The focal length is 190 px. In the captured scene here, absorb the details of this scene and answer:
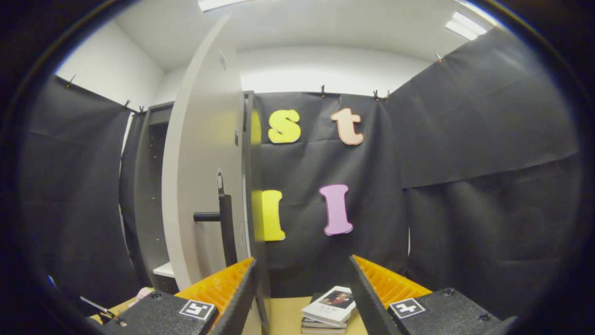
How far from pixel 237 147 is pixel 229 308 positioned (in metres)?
0.406

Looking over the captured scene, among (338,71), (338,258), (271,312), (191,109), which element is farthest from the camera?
(338,71)

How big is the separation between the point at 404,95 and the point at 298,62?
95.1cm

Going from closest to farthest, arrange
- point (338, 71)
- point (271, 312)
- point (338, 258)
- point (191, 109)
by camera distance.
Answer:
point (191, 109), point (271, 312), point (338, 258), point (338, 71)

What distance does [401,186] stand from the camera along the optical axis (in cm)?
98.2

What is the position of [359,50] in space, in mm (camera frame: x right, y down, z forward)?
(624, -1388, 1527)

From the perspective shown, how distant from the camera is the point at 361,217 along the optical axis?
0.947 metres

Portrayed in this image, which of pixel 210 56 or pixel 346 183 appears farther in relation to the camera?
pixel 346 183

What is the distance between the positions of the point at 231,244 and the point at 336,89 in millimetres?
1360

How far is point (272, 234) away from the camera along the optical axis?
927 mm

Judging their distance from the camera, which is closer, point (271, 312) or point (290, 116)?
point (271, 312)

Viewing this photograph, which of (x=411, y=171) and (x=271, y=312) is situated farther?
(x=411, y=171)

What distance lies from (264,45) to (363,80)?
1.069m

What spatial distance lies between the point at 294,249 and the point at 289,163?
0.533m

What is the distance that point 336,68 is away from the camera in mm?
1396

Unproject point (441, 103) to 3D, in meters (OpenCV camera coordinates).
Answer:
(0.719, -0.396, 0.700)

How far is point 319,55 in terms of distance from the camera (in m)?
1.468

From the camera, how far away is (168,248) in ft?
0.385

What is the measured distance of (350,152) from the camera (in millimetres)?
1067

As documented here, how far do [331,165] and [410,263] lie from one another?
81.2 centimetres

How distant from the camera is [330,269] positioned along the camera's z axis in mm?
875

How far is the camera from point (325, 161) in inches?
41.43

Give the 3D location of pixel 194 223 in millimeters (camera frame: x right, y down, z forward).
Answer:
(-101, 59, 157)
